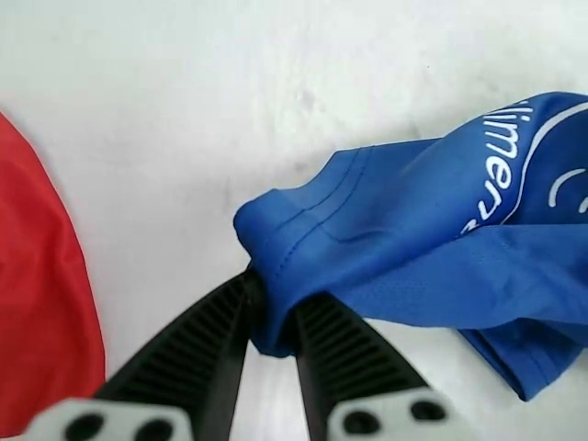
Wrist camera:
Input: Can you tell if the surface at (x=178, y=424) is closer to the camera than the surface at (x=267, y=163)? (Y/N)
Output: Y
Input: What's the range from the camera to the red cloth at (x=37, y=304)? Report lengths in cm. Number only.
Output: 23.4
Input: Is the surface at (x=132, y=189) less than 10 centimeters away from where the picture was taken? (Y/N)
Output: N
Input: Depth reading at the surface at (x=168, y=404)? Report lengths in cm. Number only.
Output: 8.0
Input: How far into the scene is the surface at (x=94, y=227), counting from the camera? Report lengths in cm. Number only.
Output: 25.3
